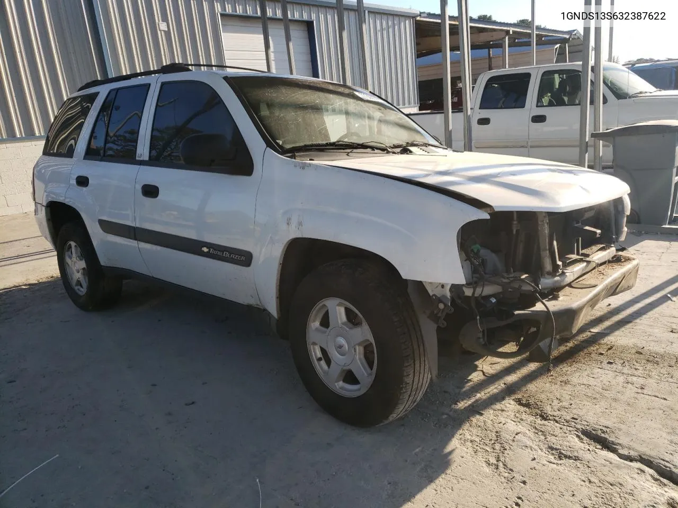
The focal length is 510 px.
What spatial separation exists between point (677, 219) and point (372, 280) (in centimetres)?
576

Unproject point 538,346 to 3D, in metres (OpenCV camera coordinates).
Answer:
(0.95, 0.44, 2.46)

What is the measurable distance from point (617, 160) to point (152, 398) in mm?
5520

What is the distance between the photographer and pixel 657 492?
2.12 meters

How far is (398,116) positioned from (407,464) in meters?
2.78

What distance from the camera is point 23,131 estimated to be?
10227mm

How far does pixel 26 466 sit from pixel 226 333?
1719 millimetres

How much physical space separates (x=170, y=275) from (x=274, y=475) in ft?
5.99

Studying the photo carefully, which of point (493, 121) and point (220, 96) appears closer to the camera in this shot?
point (220, 96)

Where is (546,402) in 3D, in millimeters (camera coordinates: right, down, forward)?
(1137, 815, 2812)

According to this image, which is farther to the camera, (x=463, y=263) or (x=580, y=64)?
(x=580, y=64)

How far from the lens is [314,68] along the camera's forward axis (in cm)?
1459

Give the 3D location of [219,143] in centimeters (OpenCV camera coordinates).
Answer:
(-68, -63, 293)

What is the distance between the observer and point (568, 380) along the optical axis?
9.96 feet

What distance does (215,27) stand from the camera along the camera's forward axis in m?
12.4

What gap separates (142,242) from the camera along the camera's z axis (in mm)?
3781

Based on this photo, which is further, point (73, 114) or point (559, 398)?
point (73, 114)

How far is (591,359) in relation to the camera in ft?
10.7

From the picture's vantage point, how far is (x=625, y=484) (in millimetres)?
2172

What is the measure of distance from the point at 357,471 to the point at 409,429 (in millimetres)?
416

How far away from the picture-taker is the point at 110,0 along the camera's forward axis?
10.8 meters

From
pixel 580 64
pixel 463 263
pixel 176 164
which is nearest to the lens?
pixel 463 263

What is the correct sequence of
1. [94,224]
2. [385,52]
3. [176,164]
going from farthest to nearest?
1. [385,52]
2. [94,224]
3. [176,164]
